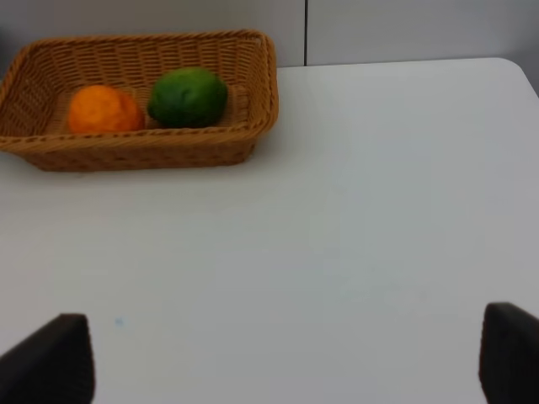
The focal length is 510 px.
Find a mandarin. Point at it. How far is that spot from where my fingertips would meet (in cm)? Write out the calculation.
Where the fingertips would meet: at (282, 331), depth ≈ 12.0 cm
Mandarin: at (104, 110), depth ≈ 50.6 cm
Ahead = object depth - fingertip depth = 50.6 - 12.0 = 38.6 cm
Right of the fingertips ≈ -16.6 cm
Down from the fingertips ≈ -12.1 cm
Distance = sqrt(ahead^2 + right^2 + down^2) = sqrt(38.6^2 + (-16.6)^2 + (-12.1)^2) = 43.7 cm
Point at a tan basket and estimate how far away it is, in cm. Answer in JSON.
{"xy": [126, 154], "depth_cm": 52.0}
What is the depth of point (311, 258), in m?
0.47
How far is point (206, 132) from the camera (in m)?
0.50
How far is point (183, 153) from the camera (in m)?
0.53
